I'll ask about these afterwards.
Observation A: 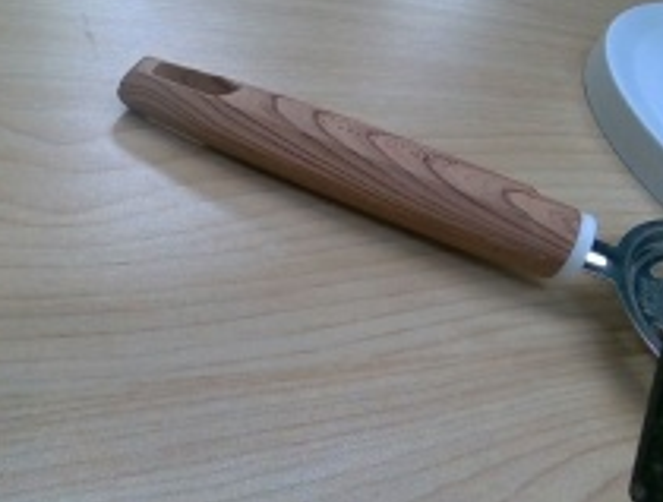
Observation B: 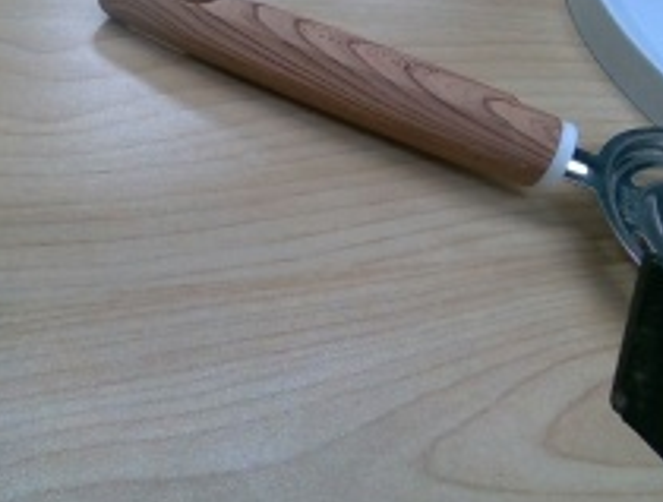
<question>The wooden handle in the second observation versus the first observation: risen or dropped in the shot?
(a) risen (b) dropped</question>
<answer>a</answer>
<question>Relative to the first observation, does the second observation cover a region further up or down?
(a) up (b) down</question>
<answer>b</answer>
